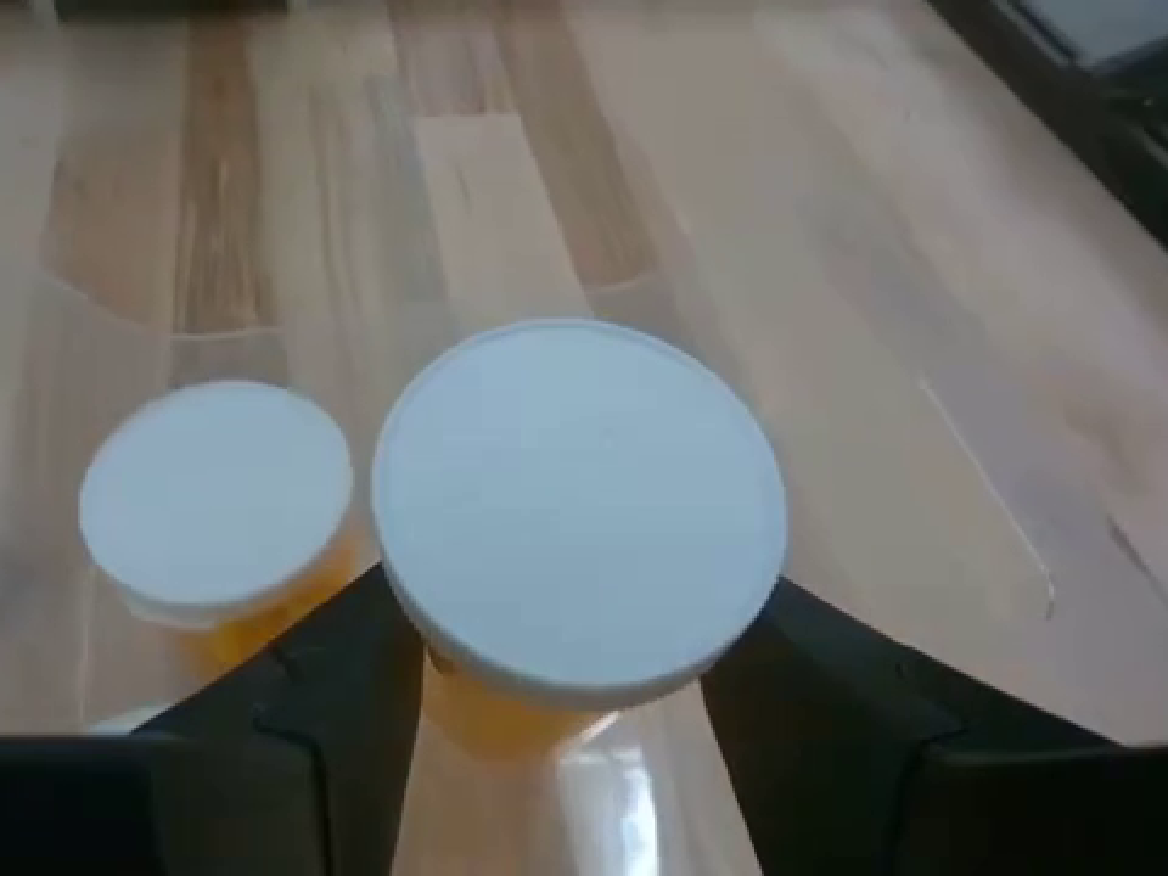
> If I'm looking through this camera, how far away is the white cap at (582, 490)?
The image puts the white cap at (582, 490) at a depth of 86 mm.
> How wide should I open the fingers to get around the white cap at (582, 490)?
The white cap at (582, 490) has a width of 44 mm.
